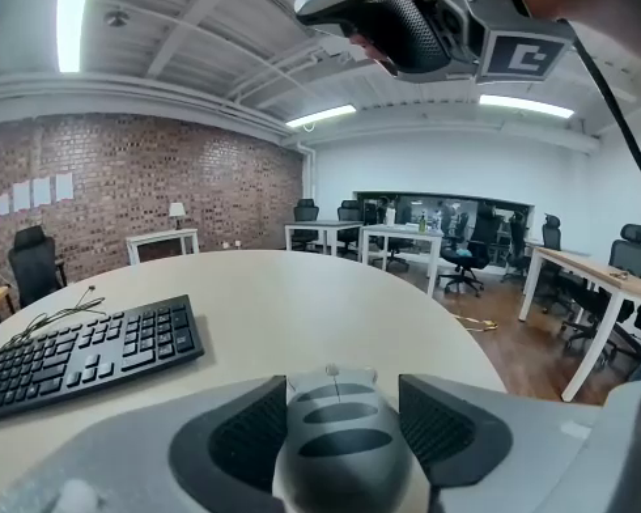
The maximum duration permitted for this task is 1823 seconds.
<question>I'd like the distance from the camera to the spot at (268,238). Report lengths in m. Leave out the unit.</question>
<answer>4.13</answer>
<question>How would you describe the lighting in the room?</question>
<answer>The room is brightly lit by elongated ceiling lights.</answer>
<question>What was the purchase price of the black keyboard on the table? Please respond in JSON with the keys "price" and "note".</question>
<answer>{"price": null, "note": "The purchase price cannot be determined from the photo."}</answer>
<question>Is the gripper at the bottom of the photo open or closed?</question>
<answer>Open, with its jaws apart.</answer>
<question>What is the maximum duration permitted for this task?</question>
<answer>1823 seconds.</answer>
